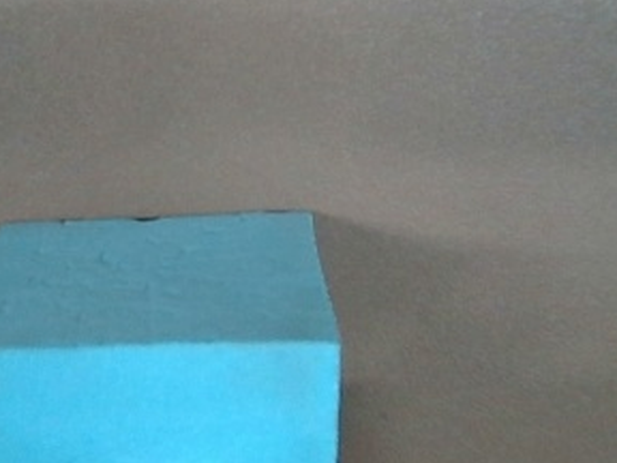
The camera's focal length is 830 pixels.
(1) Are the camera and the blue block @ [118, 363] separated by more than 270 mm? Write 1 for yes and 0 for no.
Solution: 0
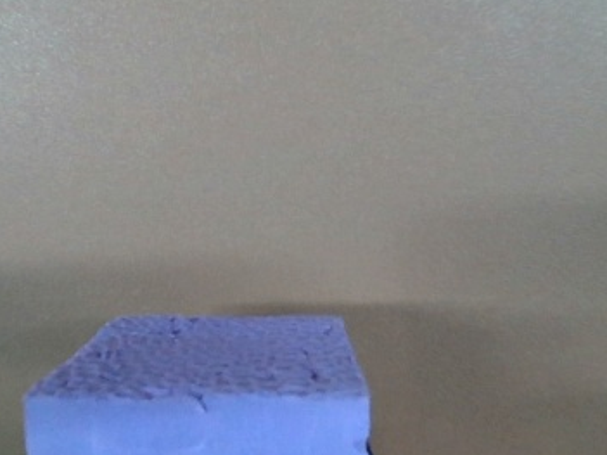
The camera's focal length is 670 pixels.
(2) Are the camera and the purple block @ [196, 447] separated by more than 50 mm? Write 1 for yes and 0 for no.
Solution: 1
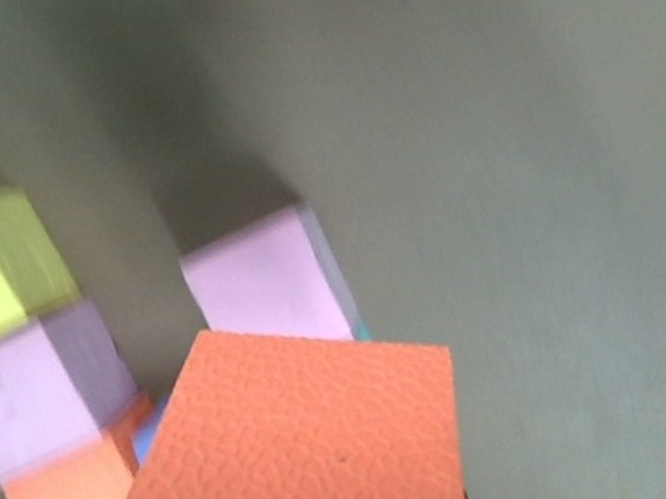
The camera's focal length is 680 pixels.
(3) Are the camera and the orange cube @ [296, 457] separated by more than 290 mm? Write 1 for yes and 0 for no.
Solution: 0
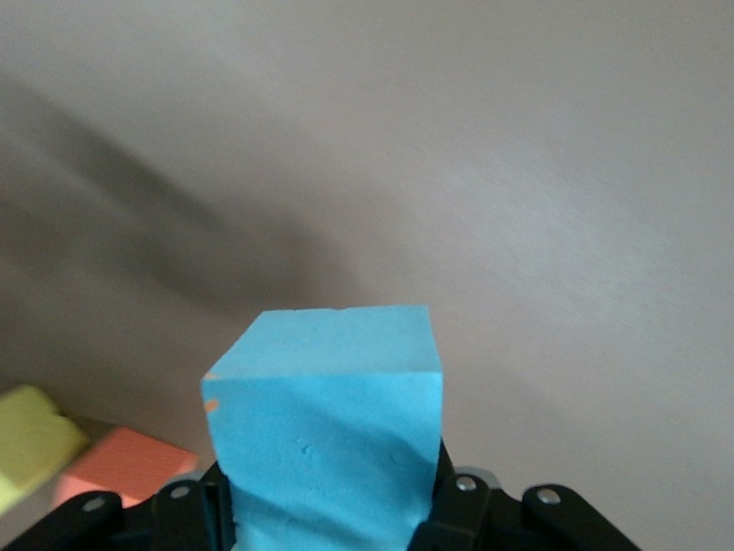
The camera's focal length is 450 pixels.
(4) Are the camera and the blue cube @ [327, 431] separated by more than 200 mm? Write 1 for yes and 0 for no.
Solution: 0
